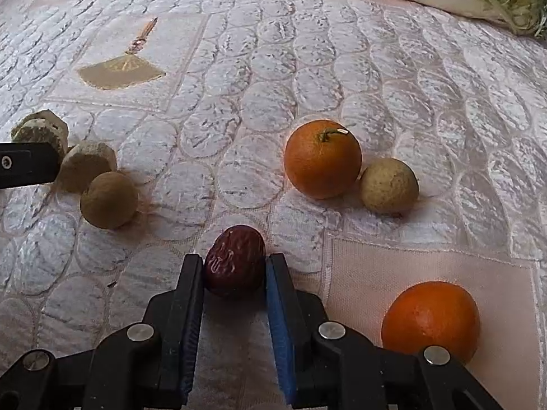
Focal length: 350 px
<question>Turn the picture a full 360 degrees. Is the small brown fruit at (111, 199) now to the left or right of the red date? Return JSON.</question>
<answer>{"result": "left"}</answer>
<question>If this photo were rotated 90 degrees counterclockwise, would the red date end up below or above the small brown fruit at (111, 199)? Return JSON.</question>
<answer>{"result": "above"}</answer>
